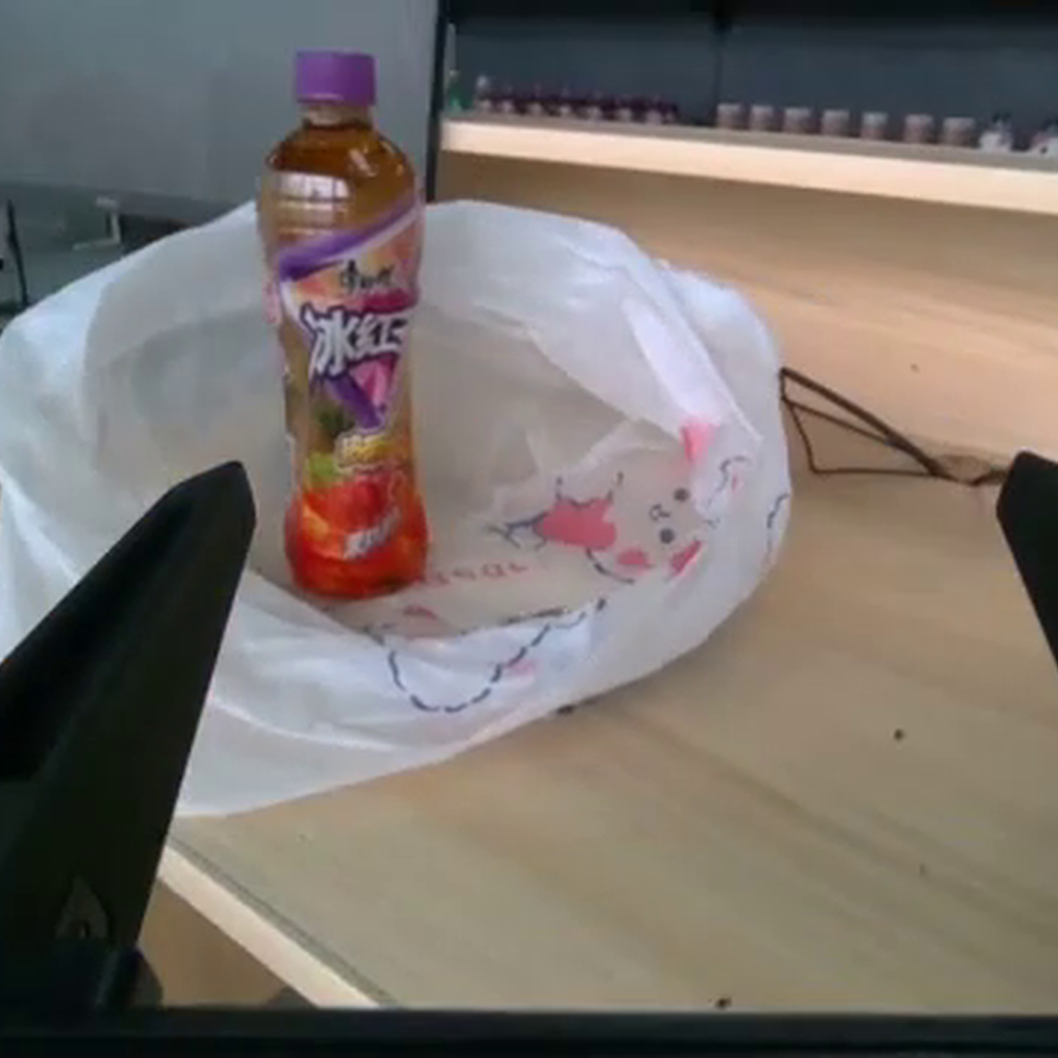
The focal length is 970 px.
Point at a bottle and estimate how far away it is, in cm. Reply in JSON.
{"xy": [345, 351], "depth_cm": 37.3}
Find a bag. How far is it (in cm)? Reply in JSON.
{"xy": [624, 324], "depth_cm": 46.4}
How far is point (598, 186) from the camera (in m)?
0.669
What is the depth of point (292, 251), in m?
0.358
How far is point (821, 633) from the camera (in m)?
0.414
